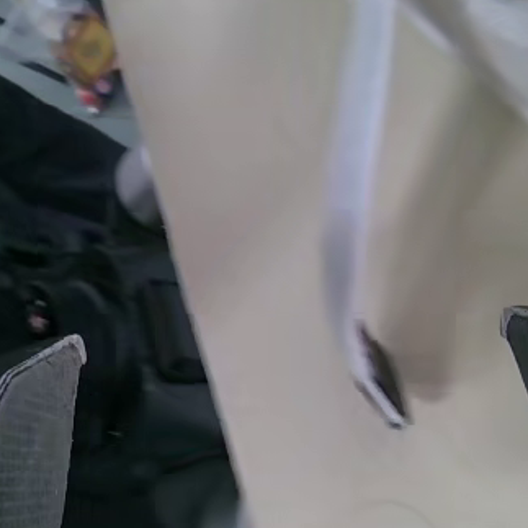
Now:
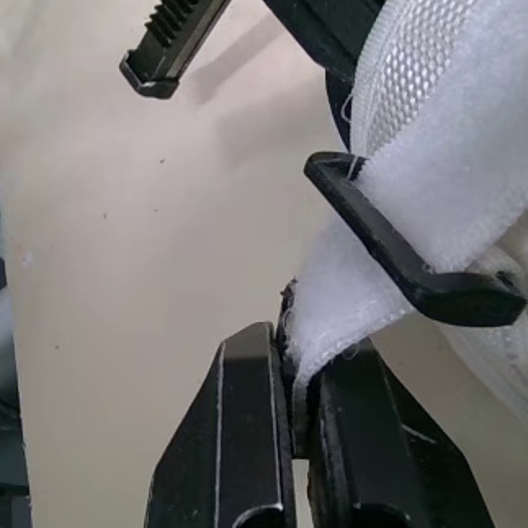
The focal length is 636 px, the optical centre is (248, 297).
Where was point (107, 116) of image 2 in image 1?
out of view
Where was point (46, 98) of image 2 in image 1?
out of view
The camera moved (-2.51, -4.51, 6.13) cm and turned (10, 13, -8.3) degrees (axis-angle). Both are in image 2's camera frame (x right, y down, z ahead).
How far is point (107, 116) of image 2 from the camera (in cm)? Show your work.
Match in image 1: out of view, so can't triangulate
Depth by eye ≈ 21.0 cm
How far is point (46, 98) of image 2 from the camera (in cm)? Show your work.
Match in image 1: out of view, so can't triangulate
Depth by eye ≈ 22.8 cm
